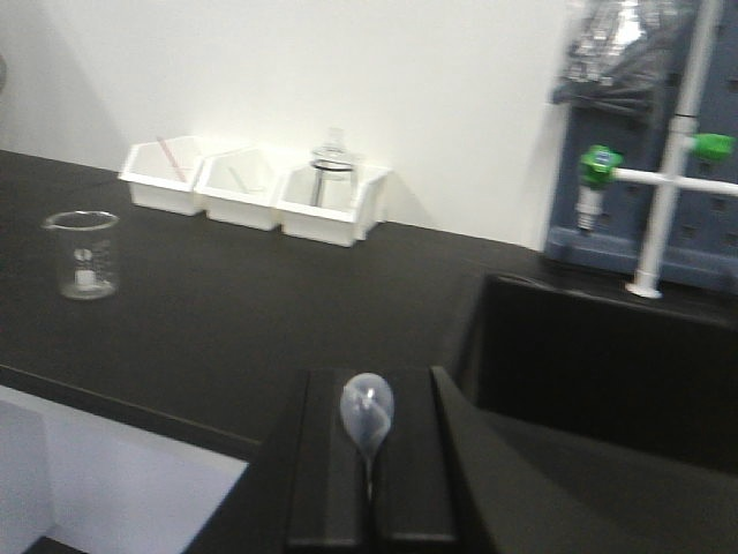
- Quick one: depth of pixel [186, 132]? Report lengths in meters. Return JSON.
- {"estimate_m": 1.28}
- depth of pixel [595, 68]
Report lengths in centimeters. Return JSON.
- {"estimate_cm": 93}
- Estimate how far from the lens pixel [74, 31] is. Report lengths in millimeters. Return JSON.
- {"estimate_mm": 1286}
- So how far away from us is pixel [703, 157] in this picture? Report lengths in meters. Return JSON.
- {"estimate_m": 0.85}
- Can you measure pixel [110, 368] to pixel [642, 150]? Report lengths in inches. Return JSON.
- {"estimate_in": 35}
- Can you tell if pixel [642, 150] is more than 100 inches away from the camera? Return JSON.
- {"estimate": false}
